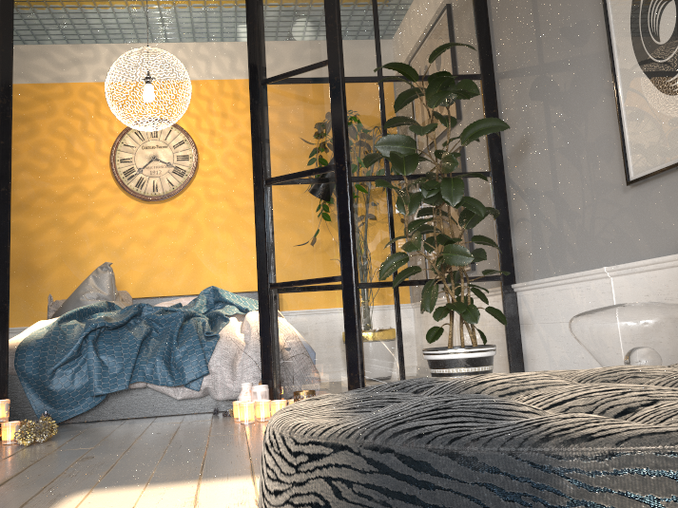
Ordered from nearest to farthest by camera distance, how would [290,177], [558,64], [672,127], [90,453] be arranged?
1. [672,127]
2. [90,453]
3. [558,64]
4. [290,177]

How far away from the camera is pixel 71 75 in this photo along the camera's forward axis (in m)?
7.09

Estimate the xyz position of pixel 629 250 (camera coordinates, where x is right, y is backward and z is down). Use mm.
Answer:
(1137, -3312, -16)

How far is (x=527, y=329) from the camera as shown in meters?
4.52

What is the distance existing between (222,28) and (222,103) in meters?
0.65

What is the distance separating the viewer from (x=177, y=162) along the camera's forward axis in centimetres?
709

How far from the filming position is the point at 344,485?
25.5 inches

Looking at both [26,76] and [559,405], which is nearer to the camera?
[559,405]

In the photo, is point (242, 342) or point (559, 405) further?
point (242, 342)

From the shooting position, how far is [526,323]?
4.52 m

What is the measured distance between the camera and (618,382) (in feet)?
3.00

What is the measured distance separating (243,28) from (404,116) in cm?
321

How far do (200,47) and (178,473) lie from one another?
17.0 feet

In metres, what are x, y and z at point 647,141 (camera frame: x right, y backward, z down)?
(1.13, -3.05, -0.41)

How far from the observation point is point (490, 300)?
4628mm

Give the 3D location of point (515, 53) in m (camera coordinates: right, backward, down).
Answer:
(0.94, -4.38, -1.06)

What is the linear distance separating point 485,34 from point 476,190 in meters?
0.92

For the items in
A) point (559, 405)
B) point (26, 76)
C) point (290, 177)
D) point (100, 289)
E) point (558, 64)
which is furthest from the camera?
point (26, 76)

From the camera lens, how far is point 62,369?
4.67 meters

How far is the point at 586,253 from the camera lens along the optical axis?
3708 millimetres

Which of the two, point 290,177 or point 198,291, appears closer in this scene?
point 290,177

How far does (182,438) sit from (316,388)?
2.50 ft

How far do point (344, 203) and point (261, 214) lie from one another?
57cm
